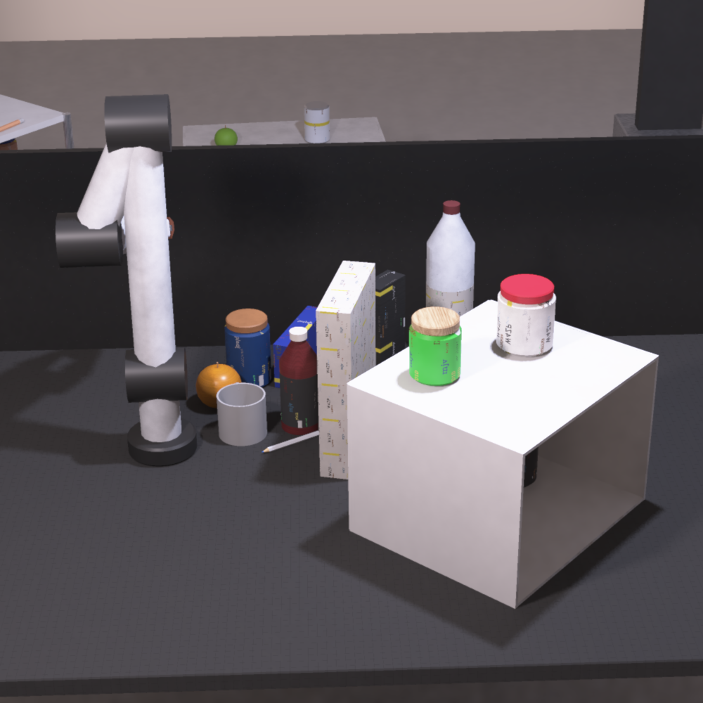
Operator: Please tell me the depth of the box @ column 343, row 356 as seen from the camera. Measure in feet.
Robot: 7.7ft
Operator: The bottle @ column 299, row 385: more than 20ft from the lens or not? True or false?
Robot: false
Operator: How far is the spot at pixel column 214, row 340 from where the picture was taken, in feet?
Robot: 10.6ft
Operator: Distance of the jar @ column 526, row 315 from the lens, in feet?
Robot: 7.3ft
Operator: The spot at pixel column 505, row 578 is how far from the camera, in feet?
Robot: 7.0ft
